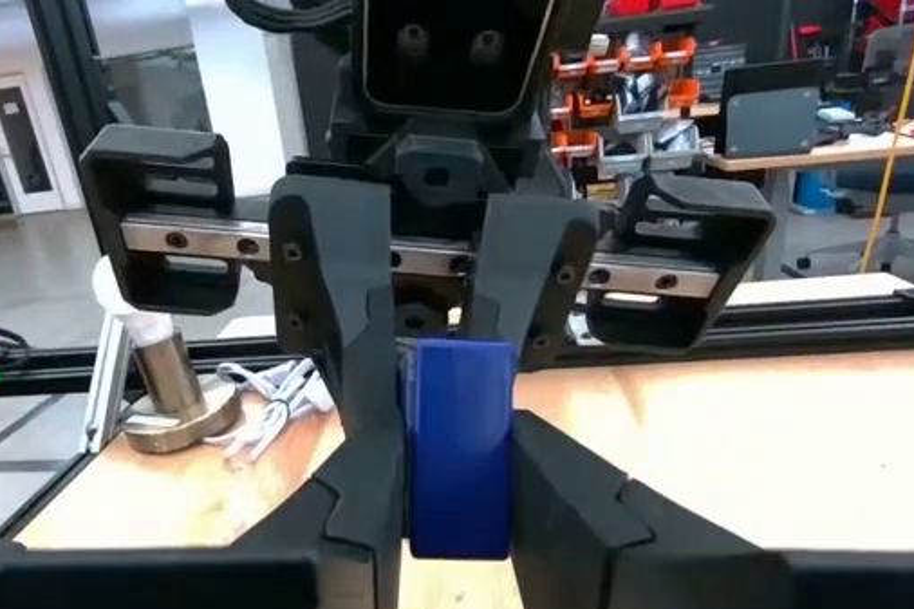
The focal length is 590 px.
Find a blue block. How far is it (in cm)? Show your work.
Position in the image: (457, 376)
Edges: (459, 340), (459, 557)
Apparent size = 557 - 340 = 217 px
Physical size ≈ 3.3 cm
Depth = focal length * physical size / apparent size = 590 * 3.3 / 217 = 9.0 cm
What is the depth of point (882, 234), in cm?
292.3
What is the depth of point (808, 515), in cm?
31.3
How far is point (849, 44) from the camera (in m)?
3.695
